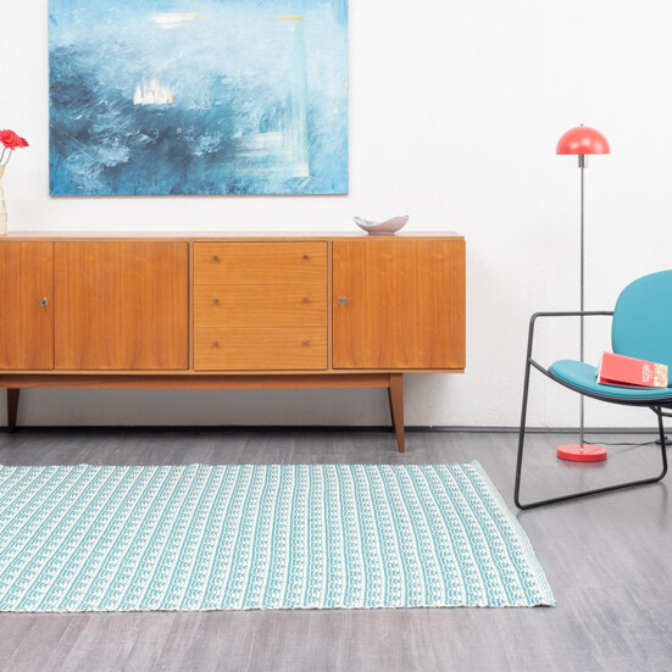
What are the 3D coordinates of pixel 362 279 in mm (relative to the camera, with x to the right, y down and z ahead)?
(105, -219, 4255)

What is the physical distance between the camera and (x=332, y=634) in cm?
238

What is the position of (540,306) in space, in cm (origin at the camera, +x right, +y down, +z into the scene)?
(88, -13, 471)

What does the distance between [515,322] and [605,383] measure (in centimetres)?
133

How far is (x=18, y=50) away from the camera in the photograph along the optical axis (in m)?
4.62

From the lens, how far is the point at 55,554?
2.92 metres

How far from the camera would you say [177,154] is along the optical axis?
15.2ft

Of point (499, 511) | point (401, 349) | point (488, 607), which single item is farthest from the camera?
point (401, 349)

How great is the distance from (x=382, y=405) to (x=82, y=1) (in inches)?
84.2

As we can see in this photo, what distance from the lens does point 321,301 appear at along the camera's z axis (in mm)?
4259

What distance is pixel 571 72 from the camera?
4.63m

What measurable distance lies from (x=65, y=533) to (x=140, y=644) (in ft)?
2.85

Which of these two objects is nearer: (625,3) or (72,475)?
(72,475)

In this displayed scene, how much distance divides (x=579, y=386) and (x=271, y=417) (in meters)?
1.76

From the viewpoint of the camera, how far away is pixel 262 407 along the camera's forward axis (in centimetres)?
477

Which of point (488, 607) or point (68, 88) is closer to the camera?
point (488, 607)

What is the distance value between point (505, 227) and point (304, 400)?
115 cm

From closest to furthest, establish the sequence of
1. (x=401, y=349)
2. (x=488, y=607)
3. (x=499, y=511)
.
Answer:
(x=488, y=607)
(x=499, y=511)
(x=401, y=349)

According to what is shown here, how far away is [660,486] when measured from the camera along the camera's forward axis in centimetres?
377

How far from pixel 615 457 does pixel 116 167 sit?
238cm

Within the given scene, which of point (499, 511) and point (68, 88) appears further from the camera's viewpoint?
point (68, 88)

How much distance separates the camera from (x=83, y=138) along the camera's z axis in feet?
15.2

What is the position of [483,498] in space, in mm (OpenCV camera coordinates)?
(481, 529, 3547)
